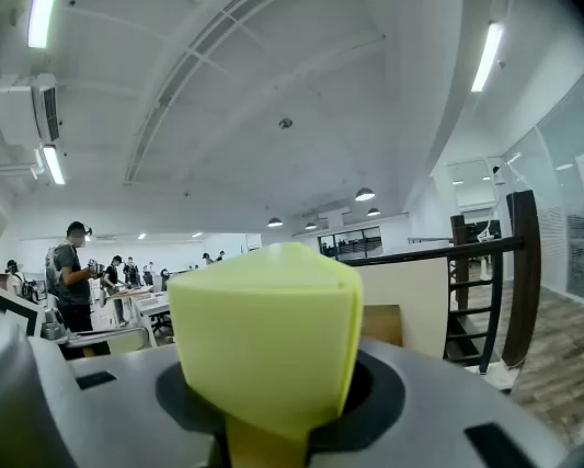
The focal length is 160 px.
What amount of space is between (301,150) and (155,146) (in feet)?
10.390

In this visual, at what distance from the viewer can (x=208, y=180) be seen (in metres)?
4.303

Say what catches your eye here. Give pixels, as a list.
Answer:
- folder (267,332)

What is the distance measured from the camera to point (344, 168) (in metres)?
4.629

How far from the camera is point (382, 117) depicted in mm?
2798

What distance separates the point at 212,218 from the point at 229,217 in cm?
64.6

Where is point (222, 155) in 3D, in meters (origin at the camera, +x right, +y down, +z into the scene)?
(-1.536, -1.810, 3.426)

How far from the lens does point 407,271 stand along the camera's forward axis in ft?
2.644

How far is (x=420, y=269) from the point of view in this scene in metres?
0.768

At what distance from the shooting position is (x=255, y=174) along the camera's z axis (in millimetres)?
4517

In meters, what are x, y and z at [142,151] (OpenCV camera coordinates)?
(-2.813, -1.651, 2.353)

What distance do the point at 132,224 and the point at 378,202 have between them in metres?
8.256

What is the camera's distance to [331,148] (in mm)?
3760

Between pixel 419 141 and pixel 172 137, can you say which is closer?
pixel 419 141

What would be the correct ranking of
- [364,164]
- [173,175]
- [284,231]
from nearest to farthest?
[173,175]
[364,164]
[284,231]

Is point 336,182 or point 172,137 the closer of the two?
point 172,137

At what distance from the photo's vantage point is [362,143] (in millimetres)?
3593

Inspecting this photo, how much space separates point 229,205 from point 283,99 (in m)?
3.989
